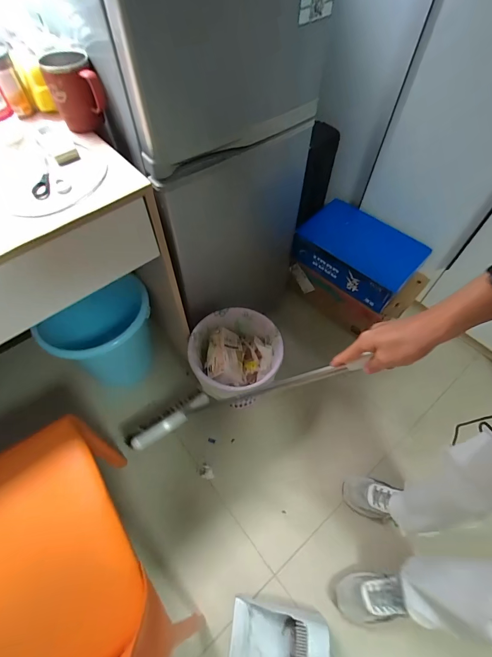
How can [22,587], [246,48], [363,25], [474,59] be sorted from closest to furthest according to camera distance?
[22,587], [246,48], [363,25], [474,59]

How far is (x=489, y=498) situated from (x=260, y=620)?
0.640 m

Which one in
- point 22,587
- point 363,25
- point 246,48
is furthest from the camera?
point 363,25

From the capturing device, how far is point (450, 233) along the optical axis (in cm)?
137.8

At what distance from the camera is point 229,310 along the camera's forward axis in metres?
1.031

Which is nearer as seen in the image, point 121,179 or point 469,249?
point 121,179

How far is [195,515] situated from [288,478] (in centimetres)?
30.8

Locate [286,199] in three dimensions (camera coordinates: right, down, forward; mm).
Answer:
(134, -426, 1073)

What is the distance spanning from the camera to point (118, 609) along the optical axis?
56.8cm

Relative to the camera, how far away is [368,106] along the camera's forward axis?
106.2 cm

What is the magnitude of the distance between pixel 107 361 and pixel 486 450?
1.047 m

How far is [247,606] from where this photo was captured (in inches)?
32.55

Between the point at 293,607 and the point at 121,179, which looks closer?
the point at 121,179

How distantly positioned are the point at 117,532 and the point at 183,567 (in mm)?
334

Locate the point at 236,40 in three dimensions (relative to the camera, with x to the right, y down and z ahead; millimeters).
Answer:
(-21, -590, 670)

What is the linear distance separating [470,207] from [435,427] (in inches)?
34.34

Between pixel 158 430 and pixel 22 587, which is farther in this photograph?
pixel 158 430

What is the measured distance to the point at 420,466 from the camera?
1059mm

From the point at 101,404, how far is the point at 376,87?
1401 millimetres

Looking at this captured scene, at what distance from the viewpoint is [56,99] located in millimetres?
609

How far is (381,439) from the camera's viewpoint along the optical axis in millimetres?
1115

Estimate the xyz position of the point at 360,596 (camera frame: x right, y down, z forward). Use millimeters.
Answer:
(289, 679, 812)

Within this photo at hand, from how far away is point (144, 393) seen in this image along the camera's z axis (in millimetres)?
1184
